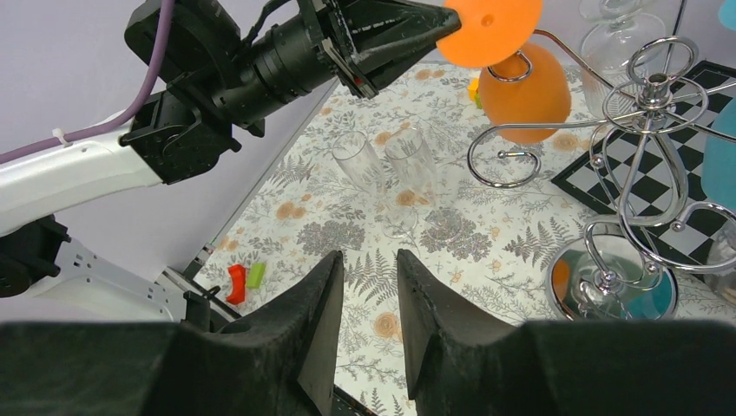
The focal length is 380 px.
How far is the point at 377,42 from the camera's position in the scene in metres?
0.28

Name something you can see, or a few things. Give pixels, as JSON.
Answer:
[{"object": "orange glass", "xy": [522, 85]}]

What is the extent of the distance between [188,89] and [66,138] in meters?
0.13

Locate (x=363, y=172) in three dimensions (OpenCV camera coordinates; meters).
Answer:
(-0.014, -0.069, 0.648)

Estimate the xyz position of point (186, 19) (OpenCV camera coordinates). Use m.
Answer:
(-0.129, -0.134, 0.258)

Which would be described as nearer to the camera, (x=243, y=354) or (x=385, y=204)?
(x=243, y=354)

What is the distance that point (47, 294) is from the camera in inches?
16.38

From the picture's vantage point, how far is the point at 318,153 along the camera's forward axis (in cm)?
87.9

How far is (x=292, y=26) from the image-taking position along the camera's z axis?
11.48 inches

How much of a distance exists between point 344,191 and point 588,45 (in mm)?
524

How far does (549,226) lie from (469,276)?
0.14 meters

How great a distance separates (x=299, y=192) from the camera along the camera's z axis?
83.1cm

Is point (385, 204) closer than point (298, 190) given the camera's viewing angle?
Yes

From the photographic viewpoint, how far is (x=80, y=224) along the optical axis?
723 mm

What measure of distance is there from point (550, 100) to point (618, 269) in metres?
0.28

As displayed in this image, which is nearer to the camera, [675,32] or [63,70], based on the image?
[675,32]

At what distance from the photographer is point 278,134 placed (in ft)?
3.34

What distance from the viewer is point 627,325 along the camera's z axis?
0.03m
